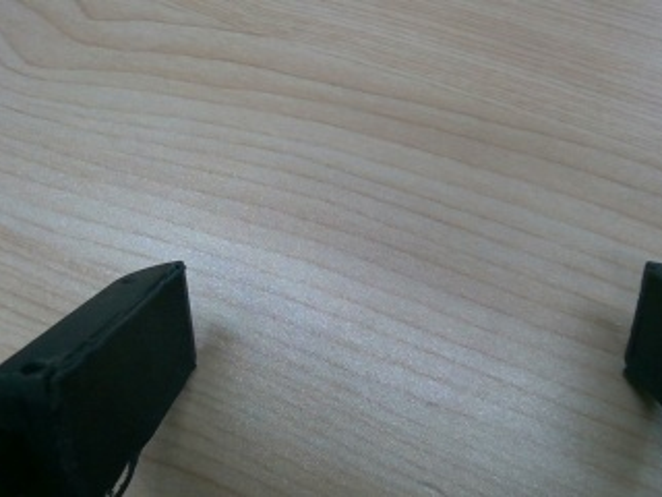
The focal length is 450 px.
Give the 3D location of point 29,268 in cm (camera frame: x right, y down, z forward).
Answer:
(-7.2, 0.5, 11.4)

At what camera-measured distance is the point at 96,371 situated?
2.44 inches

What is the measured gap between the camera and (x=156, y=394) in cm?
7.6

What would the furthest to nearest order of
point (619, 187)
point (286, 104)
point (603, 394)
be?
point (286, 104) > point (619, 187) > point (603, 394)

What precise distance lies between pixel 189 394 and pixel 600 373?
87mm

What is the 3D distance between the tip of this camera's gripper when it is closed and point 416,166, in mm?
29

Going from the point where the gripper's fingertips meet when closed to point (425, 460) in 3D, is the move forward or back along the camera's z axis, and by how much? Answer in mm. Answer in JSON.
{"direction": "back", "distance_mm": 24}

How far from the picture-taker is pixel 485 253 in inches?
4.14

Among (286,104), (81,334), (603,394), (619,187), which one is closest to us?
(81,334)

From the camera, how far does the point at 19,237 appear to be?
11.8 centimetres

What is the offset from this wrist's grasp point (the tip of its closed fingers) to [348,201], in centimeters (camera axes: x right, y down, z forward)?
(-1.4, -1.8, 0.3)

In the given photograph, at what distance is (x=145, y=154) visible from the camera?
126 mm

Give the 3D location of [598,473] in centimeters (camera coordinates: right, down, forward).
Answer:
(5.2, 4.4, 8.3)

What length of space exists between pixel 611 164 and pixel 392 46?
7.3cm

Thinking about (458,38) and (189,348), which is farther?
(458,38)

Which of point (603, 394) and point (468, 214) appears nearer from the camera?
point (603, 394)

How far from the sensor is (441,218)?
4.33 inches

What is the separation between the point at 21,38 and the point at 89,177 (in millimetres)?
65

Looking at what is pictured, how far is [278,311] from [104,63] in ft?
0.327

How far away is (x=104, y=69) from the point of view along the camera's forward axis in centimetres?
14.2

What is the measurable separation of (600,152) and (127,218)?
0.411 feet

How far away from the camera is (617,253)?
102 mm

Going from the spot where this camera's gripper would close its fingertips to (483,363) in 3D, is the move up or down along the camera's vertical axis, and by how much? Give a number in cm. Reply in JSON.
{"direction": "down", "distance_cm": 1.8}

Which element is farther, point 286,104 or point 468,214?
point 286,104

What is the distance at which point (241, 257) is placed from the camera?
4.33 inches

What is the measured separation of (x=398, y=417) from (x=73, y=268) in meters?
0.084

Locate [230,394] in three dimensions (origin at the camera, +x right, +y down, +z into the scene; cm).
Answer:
(-2.1, 3.1, 9.6)
